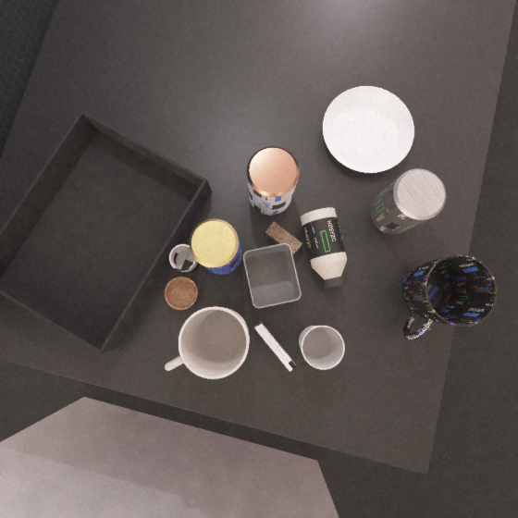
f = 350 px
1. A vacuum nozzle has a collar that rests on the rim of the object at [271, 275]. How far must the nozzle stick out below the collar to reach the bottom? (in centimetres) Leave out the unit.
6.8
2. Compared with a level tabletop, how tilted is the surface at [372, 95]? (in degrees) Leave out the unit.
45
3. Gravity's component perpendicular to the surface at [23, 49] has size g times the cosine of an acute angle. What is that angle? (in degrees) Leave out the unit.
90
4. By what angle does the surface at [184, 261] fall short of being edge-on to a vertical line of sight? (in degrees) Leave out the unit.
90
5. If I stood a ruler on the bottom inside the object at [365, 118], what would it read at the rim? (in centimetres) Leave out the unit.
1.9
